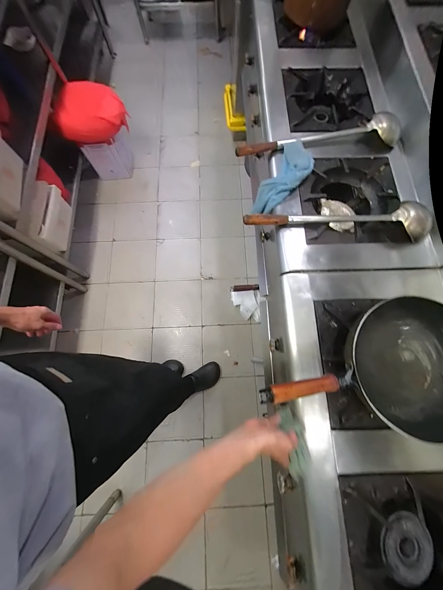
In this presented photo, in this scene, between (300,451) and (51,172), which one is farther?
(51,172)

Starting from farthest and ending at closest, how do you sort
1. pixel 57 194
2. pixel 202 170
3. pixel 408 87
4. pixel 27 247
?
pixel 202 170 → pixel 57 194 → pixel 27 247 → pixel 408 87

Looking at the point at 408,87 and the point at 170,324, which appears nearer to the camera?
the point at 408,87

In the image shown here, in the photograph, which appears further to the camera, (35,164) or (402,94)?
(35,164)

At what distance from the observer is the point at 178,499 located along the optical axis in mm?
343

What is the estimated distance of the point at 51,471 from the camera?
0.32 meters

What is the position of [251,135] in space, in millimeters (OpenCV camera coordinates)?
(128, -706, 959)

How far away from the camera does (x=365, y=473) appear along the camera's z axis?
1.567 feet

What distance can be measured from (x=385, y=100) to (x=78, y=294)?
174.5 cm

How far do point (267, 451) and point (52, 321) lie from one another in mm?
617

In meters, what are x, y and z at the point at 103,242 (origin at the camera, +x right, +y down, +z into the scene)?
(-0.819, -0.365, 1.503)

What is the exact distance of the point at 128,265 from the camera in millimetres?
1458

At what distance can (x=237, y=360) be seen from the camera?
1.27 metres

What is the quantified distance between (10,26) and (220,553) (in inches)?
115.06

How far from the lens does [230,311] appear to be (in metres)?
1.34

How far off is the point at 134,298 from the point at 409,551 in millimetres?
1430

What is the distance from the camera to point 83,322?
1.34 m

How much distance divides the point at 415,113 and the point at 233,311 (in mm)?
1085

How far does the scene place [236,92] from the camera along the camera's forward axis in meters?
1.53

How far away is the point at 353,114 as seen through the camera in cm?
74.8

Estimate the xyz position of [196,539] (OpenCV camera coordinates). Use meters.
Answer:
(-0.123, 1.159, 1.042)

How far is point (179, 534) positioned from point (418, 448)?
526 mm

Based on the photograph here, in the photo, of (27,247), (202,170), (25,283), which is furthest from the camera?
(202,170)
